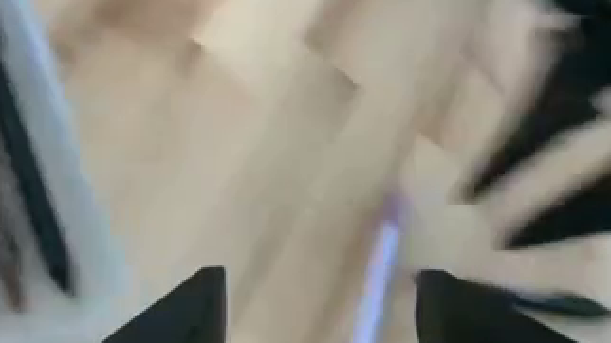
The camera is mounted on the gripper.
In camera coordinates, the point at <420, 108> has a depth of 35.7 cm.
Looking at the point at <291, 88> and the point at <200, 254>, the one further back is the point at <291, 88>.
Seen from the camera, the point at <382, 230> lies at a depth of 31.2 cm.
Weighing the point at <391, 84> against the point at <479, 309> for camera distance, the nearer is the point at <479, 309>.
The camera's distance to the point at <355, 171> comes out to 31.4 cm.
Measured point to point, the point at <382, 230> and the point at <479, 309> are 22.5 cm apart.
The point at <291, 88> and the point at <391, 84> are 6.7 cm apart.
